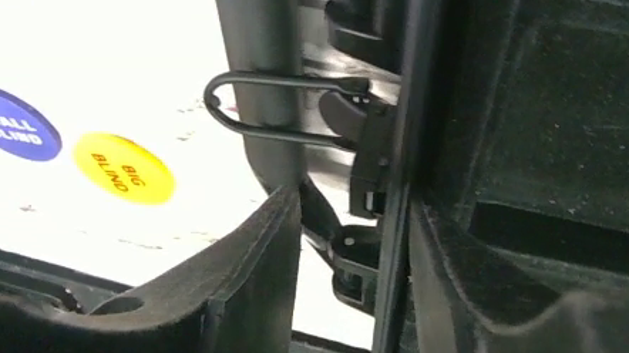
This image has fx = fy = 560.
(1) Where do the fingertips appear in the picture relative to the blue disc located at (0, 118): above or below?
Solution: The fingertips appear below the blue disc located at (0, 118) in the picture.
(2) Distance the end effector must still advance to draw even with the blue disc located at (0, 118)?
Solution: Something like 8.2 centimeters.
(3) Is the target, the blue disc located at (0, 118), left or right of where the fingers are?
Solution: I'm going with left.
